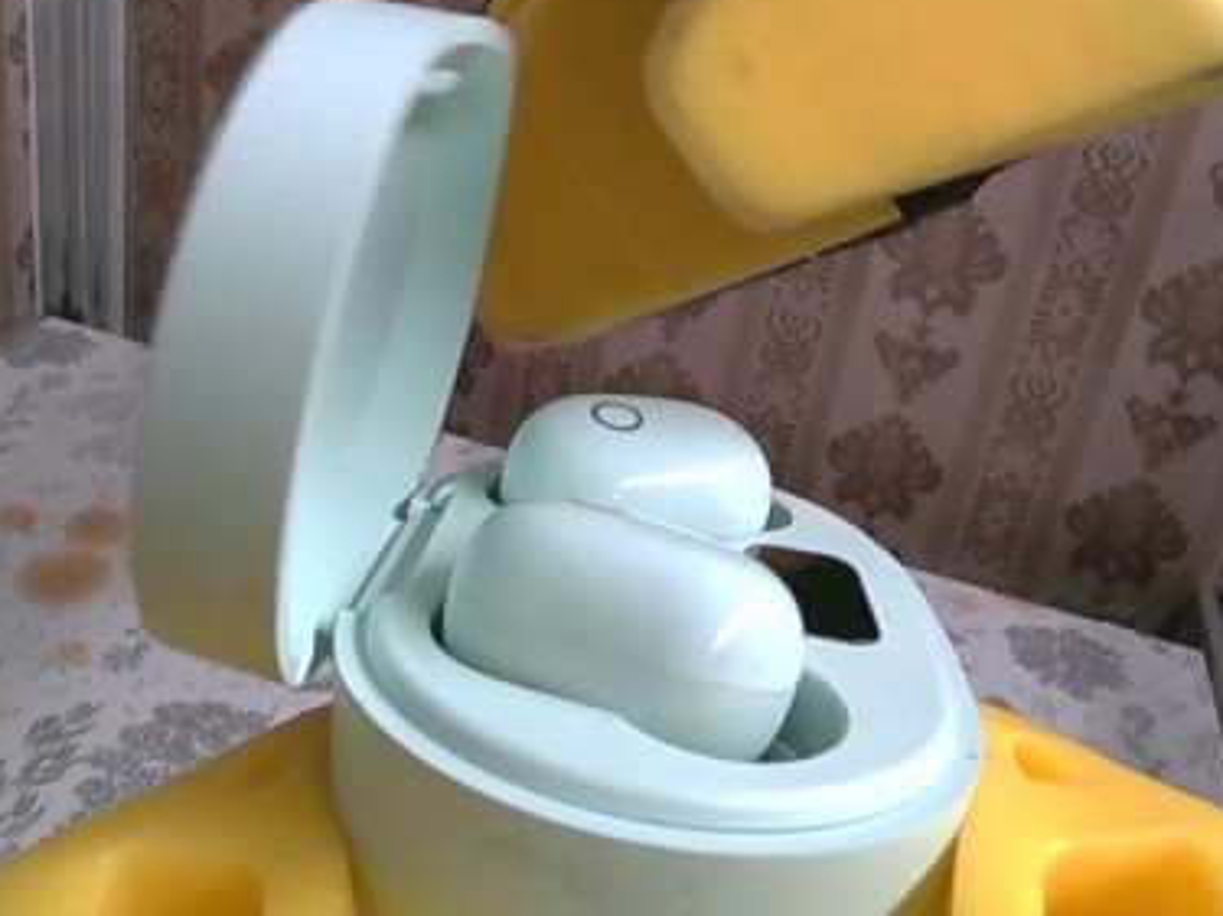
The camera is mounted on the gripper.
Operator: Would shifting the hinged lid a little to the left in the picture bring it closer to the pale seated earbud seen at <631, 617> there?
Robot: No
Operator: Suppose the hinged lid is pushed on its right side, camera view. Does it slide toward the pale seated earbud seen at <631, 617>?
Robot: No
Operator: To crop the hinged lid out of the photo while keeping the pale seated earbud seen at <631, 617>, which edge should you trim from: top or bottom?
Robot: Top
